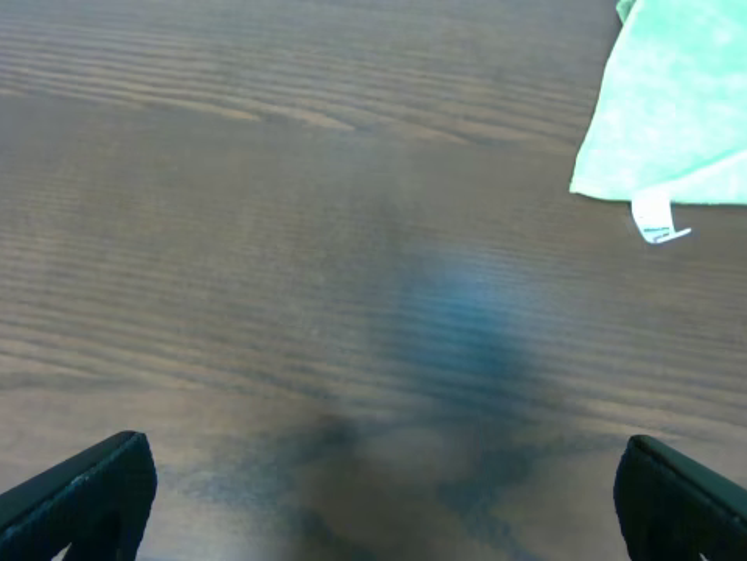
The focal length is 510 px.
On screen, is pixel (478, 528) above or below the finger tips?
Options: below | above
below
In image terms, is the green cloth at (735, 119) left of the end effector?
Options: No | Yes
No
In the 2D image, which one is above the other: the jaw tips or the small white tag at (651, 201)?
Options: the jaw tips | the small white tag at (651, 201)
the small white tag at (651, 201)
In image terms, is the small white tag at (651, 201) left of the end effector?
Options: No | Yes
No
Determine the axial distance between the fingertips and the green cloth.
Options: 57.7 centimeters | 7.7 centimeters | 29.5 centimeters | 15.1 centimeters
29.5 centimeters
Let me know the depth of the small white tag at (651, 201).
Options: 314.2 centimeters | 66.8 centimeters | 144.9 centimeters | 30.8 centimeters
30.8 centimeters
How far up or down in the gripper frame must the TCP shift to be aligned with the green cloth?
Up 2.0 centimeters
